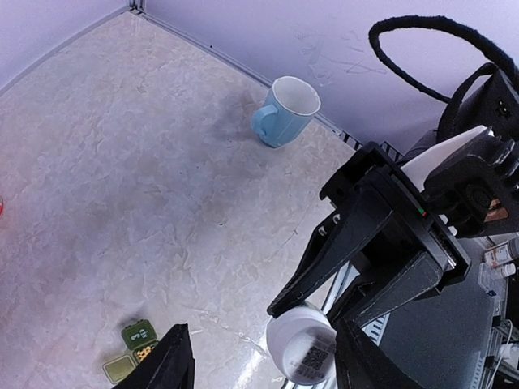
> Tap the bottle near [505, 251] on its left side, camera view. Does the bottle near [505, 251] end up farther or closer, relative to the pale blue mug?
Farther.
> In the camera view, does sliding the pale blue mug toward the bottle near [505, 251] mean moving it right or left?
Right.
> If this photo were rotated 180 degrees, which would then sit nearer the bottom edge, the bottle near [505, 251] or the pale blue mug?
The pale blue mug.
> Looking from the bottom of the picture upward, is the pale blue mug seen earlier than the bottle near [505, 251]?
No.
